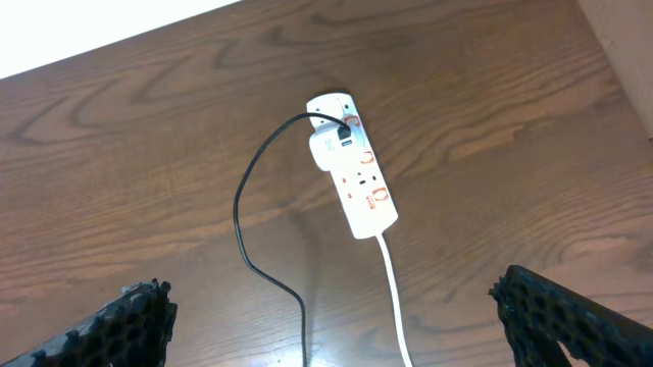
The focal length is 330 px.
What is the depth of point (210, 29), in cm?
52.3
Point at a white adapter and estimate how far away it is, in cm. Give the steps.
Pixel: (341, 149)
Edge pixels: (321, 96), (375, 235)
Size in pixels = √((375 − 321)² + (235 − 96)²) = 149 px
Real size ≈ 20.6 cm
Depth = focal length × real size / size in pixels = 330 × 20.6 / 149 = 45.6 cm
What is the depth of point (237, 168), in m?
0.486
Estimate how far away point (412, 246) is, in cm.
45.8
